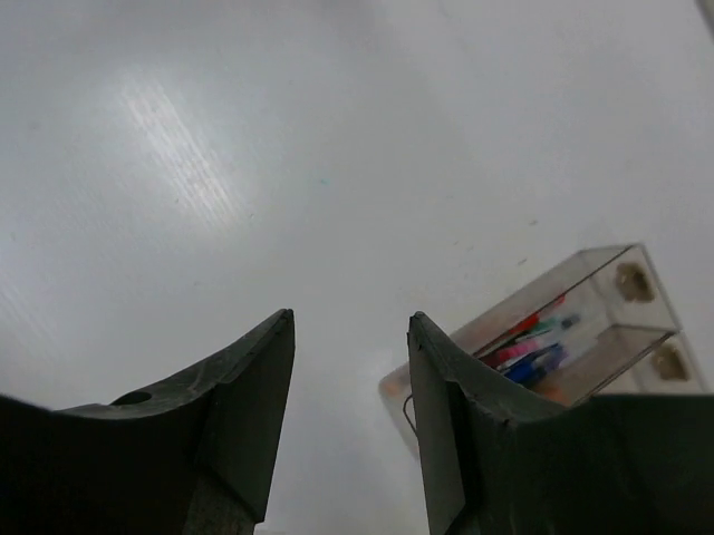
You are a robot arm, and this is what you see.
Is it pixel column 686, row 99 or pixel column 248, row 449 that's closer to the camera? pixel column 248, row 449
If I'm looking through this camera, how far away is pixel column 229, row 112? 31.8 cm
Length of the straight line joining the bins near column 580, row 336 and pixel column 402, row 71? 27.6 cm
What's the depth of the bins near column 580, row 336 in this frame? 38.9 cm
